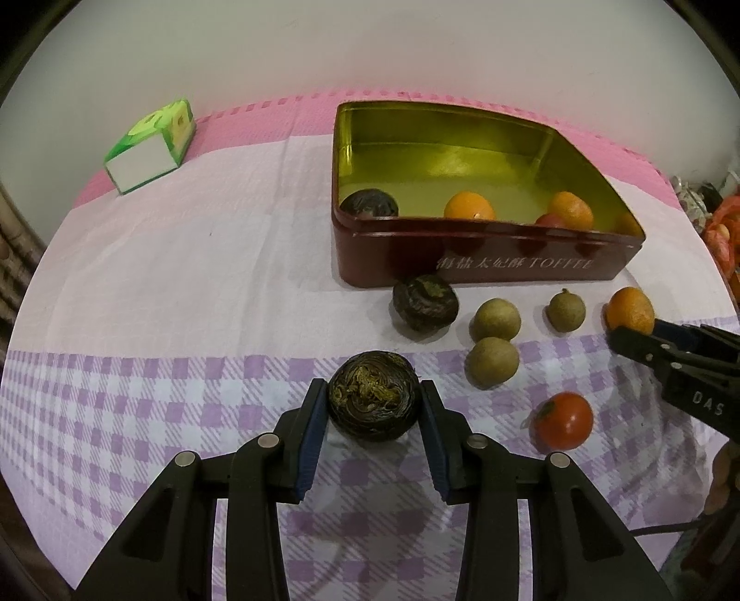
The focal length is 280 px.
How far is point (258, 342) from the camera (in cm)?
14.5
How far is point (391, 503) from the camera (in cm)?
10.8
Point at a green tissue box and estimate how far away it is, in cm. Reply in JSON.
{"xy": [152, 149], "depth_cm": 21.1}
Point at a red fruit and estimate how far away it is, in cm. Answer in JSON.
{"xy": [564, 422], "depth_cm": 10.3}
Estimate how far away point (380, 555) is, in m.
0.09
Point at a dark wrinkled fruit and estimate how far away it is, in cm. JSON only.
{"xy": [373, 391], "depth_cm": 10.4}
